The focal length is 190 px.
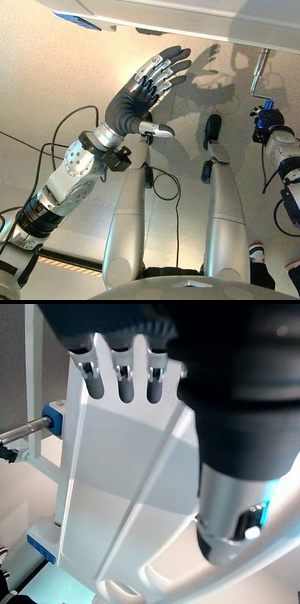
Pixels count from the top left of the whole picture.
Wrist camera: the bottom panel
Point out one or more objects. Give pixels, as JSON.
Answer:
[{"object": "silver crank shaft", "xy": [17, 433]}, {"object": "bed", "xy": [123, 491]}, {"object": "blue fitting", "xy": [54, 419]}]

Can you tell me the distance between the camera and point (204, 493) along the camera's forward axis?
0.262ft

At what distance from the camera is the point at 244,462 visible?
0.063 m

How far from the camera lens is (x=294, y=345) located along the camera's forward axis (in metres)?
0.045

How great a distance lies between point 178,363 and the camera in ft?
0.621

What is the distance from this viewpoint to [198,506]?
8.70 inches

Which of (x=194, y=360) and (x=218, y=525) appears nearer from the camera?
(x=194, y=360)

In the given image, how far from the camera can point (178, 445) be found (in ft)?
0.691

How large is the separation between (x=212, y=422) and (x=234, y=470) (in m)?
0.018

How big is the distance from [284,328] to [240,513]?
0.190ft

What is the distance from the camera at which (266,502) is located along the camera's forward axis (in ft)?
0.235

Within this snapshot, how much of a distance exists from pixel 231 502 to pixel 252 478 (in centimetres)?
1.3

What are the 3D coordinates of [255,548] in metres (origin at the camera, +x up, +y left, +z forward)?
(-0.107, -0.119, 0.218)

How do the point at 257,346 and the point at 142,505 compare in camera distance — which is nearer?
the point at 257,346

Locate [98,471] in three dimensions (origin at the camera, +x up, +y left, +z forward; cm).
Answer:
(-2.6, 7.8, 28.6)

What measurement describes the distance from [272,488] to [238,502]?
0.040 feet

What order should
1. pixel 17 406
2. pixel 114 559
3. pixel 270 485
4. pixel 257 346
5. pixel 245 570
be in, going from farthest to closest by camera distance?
pixel 17 406 > pixel 114 559 > pixel 245 570 > pixel 270 485 > pixel 257 346

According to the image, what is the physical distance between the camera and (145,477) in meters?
0.244
